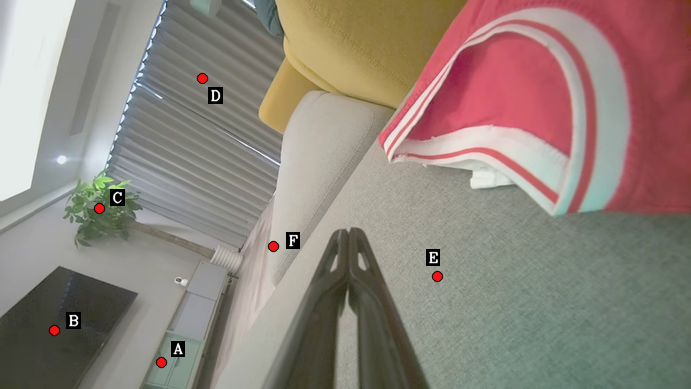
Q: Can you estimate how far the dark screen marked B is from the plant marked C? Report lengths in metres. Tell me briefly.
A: Best guess: 1.55 m.
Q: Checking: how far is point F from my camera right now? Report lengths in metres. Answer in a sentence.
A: I'd estimate 0.76 m.
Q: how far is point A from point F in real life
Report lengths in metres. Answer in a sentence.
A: My estimate is 2.10 m.
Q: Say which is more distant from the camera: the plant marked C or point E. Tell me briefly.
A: Probably the plant marked C.
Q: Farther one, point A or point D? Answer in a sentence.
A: Point D is further away.
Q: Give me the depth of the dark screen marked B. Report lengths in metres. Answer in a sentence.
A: That's 1.97 m.
